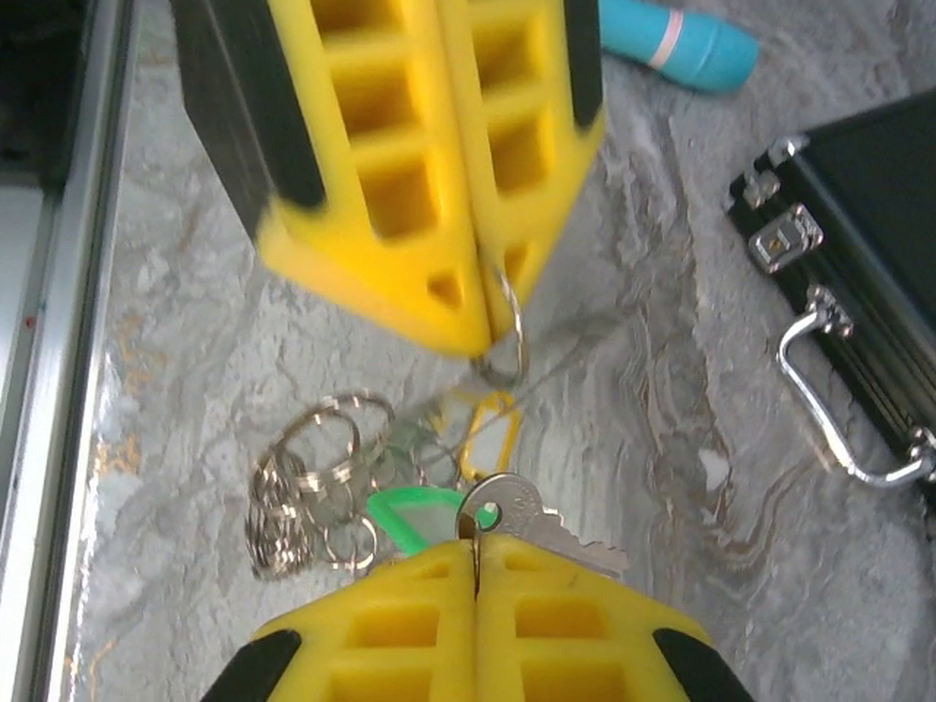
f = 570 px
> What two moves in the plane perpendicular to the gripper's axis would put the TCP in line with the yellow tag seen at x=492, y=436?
The in-plane displacement from the gripper axis to the yellow tag seen at x=492, y=436 amounts to 1.0 centimetres to the right and 8.1 centimetres down.
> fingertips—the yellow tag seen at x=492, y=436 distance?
Something like 18.0 centimetres.
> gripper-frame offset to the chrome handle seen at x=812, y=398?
Move the gripper 19.8 centimetres to the right, 9.3 centimetres down and 21.5 centimetres forward.
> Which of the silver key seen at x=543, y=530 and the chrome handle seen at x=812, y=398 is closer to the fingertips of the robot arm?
the silver key
